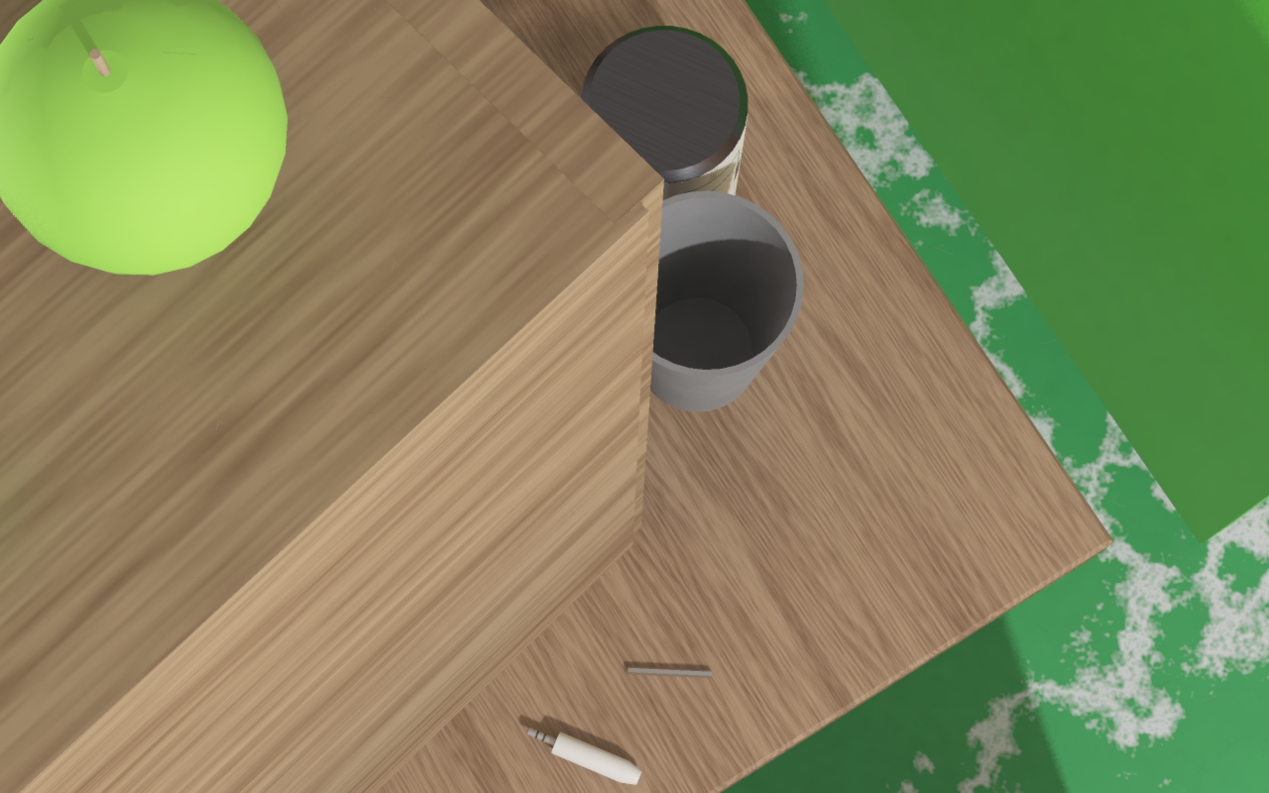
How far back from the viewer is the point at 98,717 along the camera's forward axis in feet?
1.793

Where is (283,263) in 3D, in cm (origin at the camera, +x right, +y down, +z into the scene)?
(-9.1, -3.4, 57.6)

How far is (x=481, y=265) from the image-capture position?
0.576 meters

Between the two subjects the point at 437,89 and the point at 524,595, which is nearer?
the point at 437,89

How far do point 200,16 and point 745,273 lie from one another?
0.515 metres

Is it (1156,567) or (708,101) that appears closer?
(708,101)

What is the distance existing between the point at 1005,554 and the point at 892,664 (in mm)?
75

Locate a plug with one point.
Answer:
(590, 757)

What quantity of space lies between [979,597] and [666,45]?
29.3 centimetres

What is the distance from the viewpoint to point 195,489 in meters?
0.561

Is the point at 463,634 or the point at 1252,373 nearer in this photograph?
the point at 463,634

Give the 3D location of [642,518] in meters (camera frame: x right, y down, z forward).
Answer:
(0.004, 0.057, 1.042)

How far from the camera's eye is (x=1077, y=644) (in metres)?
1.729

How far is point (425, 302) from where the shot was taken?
0.574 metres

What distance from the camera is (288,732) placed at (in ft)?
2.439

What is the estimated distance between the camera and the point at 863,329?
3.499 ft

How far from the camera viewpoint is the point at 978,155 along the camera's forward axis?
5.666 feet

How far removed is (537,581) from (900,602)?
0.209 metres
